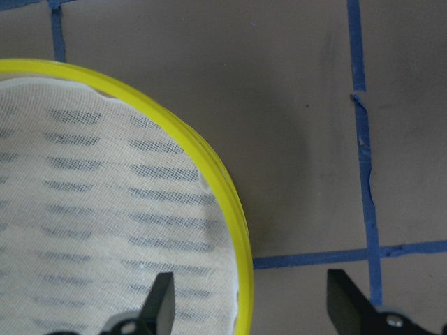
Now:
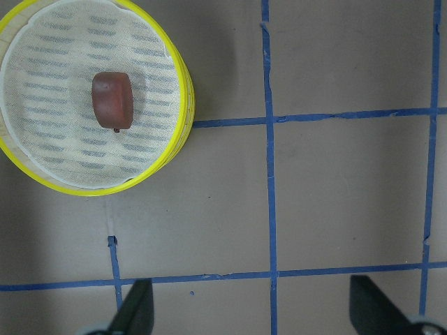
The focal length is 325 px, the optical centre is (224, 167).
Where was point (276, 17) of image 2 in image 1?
[377, 82]
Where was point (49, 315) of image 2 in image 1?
out of view
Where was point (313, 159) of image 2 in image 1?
out of view
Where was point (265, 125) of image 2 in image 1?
[365, 263]
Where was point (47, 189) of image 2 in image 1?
out of view
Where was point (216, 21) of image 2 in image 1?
[276, 95]
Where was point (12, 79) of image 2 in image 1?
out of view
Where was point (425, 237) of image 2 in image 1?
out of view
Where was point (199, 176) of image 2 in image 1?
out of view
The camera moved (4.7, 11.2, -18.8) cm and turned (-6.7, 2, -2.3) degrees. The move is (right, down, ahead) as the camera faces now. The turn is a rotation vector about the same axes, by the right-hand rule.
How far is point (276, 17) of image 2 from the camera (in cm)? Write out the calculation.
Match in image 1: (377, 82)
Lens distortion: small
With the camera's turn undone = (377, 82) rotated by (6.7, -2, 2.3) degrees = (373, 48)
Parallax in x = 373 - 276 = 97 px
Pixels from centre = 373 - 224 = 149 px
Depth = (focal length * move right - pixels from centre * move ahead) / parallax = (325 * 4.7 - 149 * (-18.8)) / 97 = (1527.5 - (-2801.2)) / 97 = 4328.7 / 97 = 44.6 cm
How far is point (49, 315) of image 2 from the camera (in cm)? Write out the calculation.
Match in image 1: out of view, so can't triangulate
Estimated depth ≈ 52.1 cm
